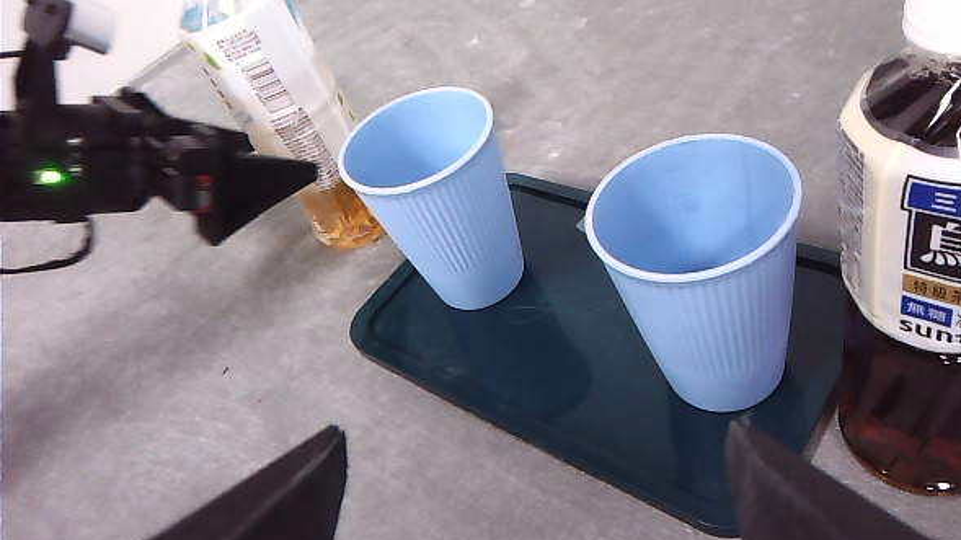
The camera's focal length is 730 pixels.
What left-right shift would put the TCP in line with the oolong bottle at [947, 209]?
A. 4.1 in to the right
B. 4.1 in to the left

A

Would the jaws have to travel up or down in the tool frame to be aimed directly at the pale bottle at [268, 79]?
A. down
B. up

B

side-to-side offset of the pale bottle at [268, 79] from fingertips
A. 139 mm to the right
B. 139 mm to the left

B

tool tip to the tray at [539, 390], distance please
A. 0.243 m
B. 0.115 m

A

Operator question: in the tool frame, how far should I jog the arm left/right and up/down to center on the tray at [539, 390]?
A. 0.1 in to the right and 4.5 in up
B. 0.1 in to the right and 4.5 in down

B

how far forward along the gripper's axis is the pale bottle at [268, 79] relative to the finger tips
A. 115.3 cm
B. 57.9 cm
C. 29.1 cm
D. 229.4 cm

C

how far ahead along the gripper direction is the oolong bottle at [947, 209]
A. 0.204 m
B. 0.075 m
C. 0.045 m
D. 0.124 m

B

